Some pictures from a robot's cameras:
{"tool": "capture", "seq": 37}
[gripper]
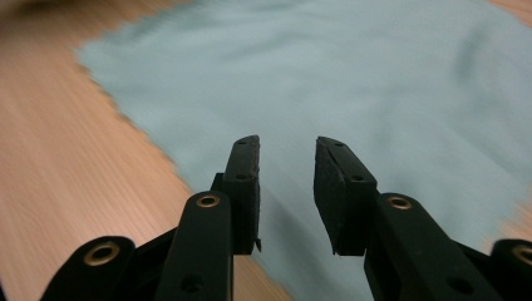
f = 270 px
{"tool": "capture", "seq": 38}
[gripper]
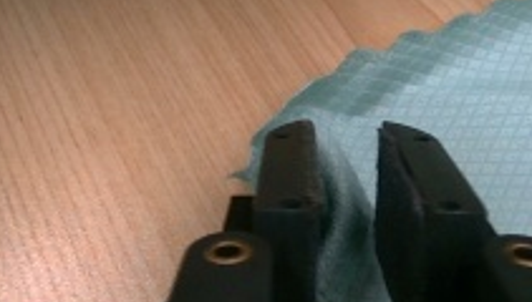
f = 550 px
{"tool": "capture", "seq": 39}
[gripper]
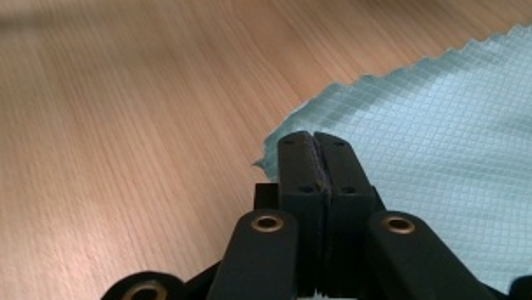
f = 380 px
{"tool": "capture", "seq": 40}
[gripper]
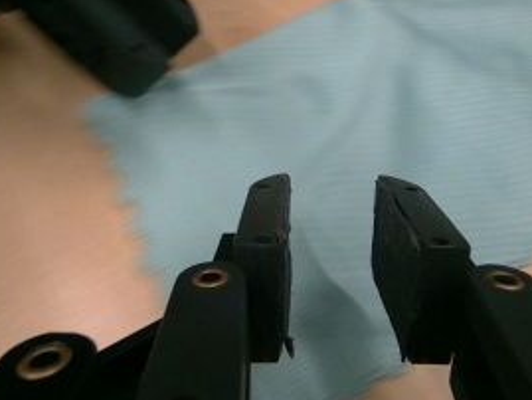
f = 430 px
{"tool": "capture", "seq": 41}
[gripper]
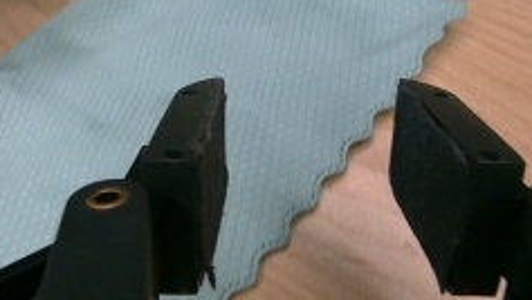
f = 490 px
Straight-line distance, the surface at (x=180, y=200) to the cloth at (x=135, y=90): 0.107m.
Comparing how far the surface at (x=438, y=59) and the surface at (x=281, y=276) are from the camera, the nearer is the surface at (x=281, y=276).
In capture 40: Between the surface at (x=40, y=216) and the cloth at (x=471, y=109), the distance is 0.158m.
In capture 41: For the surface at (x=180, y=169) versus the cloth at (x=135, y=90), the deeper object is the cloth at (x=135, y=90).
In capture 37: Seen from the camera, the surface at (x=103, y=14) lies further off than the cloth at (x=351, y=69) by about 0.035m.
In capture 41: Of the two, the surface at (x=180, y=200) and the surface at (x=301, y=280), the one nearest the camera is the surface at (x=180, y=200).
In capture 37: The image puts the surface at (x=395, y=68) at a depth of 0.176m.
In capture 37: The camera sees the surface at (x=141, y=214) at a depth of 0.130m.
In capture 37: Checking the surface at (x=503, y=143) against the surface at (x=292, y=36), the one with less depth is the surface at (x=503, y=143).
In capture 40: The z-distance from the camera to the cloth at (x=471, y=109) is 0.157m.
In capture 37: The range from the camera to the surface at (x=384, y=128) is 0.153m.
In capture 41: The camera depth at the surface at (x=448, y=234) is 0.077m.
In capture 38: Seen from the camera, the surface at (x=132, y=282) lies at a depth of 0.107m.
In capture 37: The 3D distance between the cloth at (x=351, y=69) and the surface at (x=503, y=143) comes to 0.093m.
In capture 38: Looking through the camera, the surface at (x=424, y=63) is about 0.113m away.
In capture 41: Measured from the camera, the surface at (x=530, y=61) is 0.160m away.
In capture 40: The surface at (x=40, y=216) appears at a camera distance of 0.149m.
